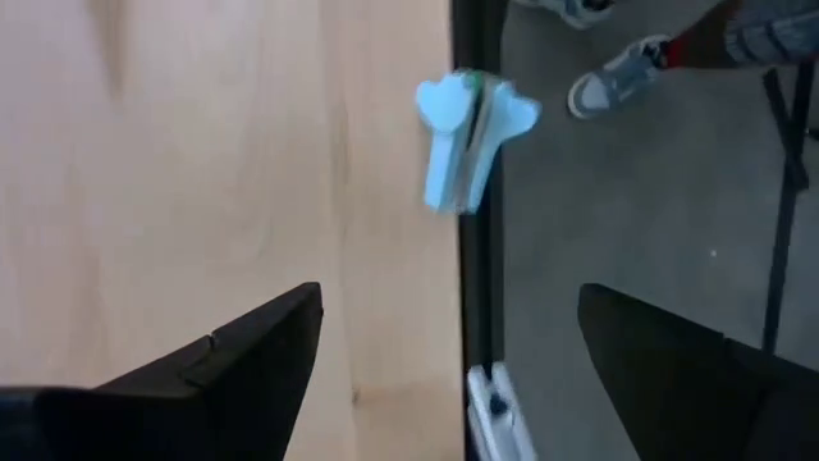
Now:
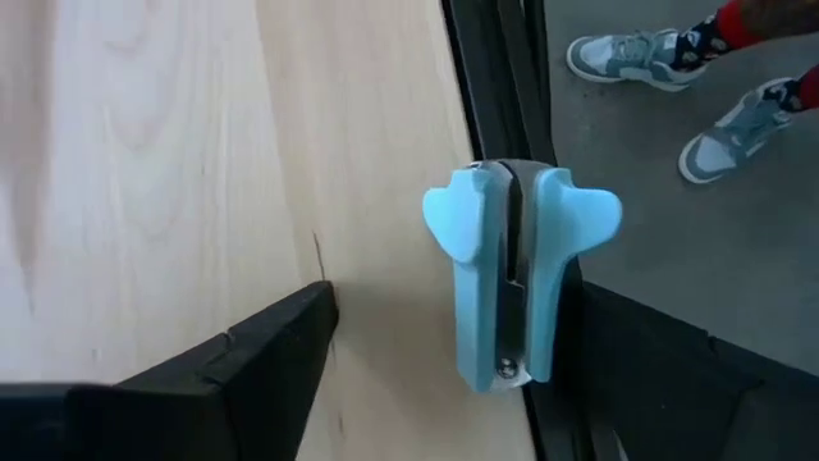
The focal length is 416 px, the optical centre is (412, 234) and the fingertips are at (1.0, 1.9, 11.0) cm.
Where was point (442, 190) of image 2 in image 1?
[434, 87]
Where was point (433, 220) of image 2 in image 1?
[426, 107]
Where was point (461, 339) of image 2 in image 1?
[432, 180]
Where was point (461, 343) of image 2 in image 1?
[431, 182]
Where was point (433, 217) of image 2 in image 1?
[426, 104]
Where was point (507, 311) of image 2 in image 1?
[461, 168]
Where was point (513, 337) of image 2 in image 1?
[461, 187]
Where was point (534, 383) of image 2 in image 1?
[467, 213]
